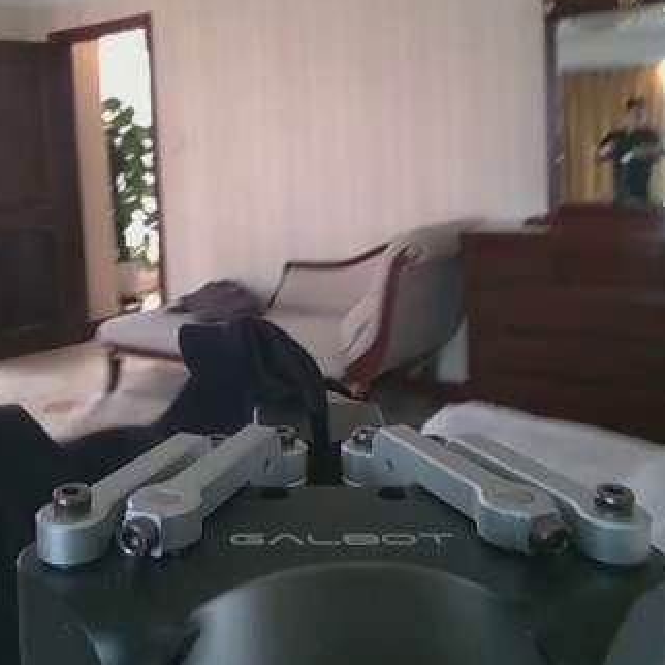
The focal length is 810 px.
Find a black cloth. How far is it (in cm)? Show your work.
Location: (635, 172)
Edge pixels: (629, 131), (629, 201)
Size in pixels = 201 − 131 = 70 px
Actual size ≈ 27.4 cm
Depth = focal length × actual size ÷ size in pixels = 810 × 27.4 ÷ 70 = 317.1 cm
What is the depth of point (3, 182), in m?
4.788
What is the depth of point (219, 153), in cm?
437.7
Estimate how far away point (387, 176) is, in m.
3.805
